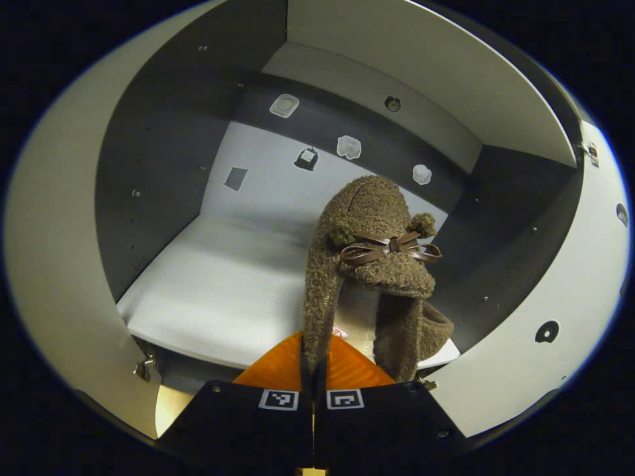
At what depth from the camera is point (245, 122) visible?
253 mm

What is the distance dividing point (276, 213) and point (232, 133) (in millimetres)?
162

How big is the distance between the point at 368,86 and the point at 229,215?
323 millimetres

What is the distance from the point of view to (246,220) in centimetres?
33.4

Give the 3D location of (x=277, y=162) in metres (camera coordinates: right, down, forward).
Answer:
(-0.059, -0.128, 0.292)

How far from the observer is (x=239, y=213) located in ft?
1.07

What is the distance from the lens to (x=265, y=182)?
0.31 meters

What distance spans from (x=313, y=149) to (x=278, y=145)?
51mm

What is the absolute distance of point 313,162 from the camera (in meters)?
0.30

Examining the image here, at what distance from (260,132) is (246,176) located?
80 mm

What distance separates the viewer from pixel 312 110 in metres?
0.25

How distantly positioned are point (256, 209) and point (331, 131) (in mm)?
180

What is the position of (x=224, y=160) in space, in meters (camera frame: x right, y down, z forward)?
(-0.140, -0.134, 0.278)

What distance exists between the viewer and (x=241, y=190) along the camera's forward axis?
0.31 metres

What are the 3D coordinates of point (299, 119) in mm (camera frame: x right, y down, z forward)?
(-26, -193, 259)

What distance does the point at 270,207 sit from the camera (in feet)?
1.08

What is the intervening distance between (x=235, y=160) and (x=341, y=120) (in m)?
0.17

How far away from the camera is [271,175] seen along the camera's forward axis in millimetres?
302
